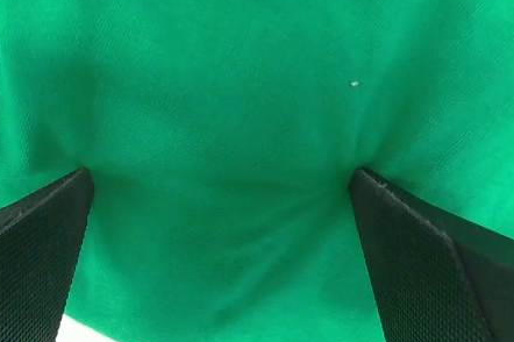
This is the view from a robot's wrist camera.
Question: Hey, is the green cloth @ (220, 23) within 0.07 metres of your fingertips right now?
Answer: Yes

